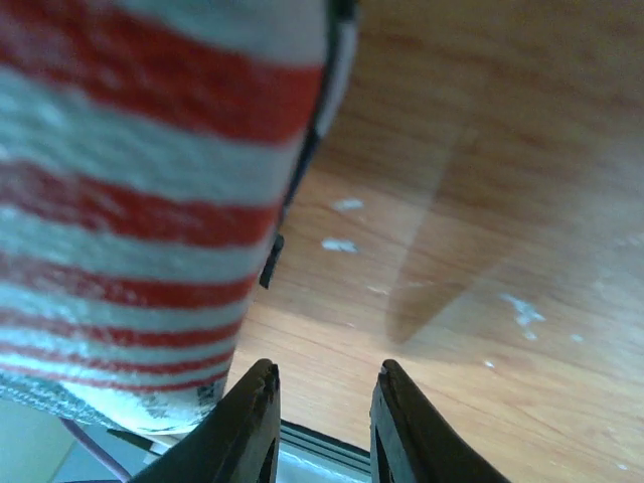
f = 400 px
Query: Has the spot at <40, 445> got more than 80 in of space between it and the camera? True or false?
Result: False
Query: In this image, which is closer: the case @ <132, 201> or the spot at <349, 304>?
Result: case @ <132, 201>
Query: What's the depth to the spot at <516, 338>? Give it in inches.
Result: 3.0
Query: Work out whether the spot at <552, 172> or the spot at <337, 456> is the more distant one.
Result: spot at <337, 456>
Query: In this photo, does the spot at <46, 354> lie less than 3.2 in from the point the shot was taken from? True or false?
Result: True
